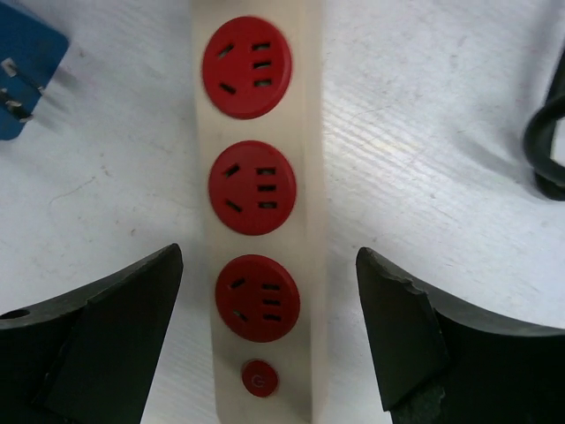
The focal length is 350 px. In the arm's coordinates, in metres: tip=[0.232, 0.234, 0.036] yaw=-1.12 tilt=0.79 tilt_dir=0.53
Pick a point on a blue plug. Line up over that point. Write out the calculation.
Blue plug: pixel (33, 49)
Where the gripper would land: (268, 255)
Gap right in the image ≈ -0.104 m
Gap up in the image ≈ 0.089 m
Image right, in the arm's axes = (cos(yaw), sin(yaw)) = (cos(-1.12), sin(-1.12)) = (0.436, -0.900)
Image up, in the arm's axes = (-sin(yaw), cos(yaw)) = (0.900, 0.436)
Move = gap right · image right + gap up · image up = -0.104 · (0.436, -0.900) + 0.089 · (0.900, 0.436) = (0.035, 0.132) m
New position = tip + move = (0.232, 0.234) + (0.035, 0.132) = (0.267, 0.366) m
Length of the move = √(0.035² + 0.132²) = 0.137 m
Lined up before moving (within 0.02 m)? 0.137 ≥ 0.02, so no
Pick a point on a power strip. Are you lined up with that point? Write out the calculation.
Power strip: pixel (256, 48)
Where the gripper would land: (268, 255)
Gap right in the image ≈ -0.002 m
Gap up in the image ≈ 0.080 m
Image right, in the arm's axes = (cos(yaw), sin(yaw)) = (cos(-1.12), sin(-1.12)) = (0.436, -0.900)
Image up, in the arm's axes = (-sin(yaw), cos(yaw)) = (0.900, 0.436)
Move = gap right · image right + gap up · image up = -0.002 · (0.436, -0.900) + 0.080 · (0.900, 0.436) = (0.071, 0.037) m
New position = tip + move = (0.232, 0.234) + (0.071, 0.037) = (0.303, 0.271) m
Length of the move = √(0.071² + 0.037²) = 0.080 m
Lined up (within 0.02 m)? 0.080 ≥ 0.02, so no
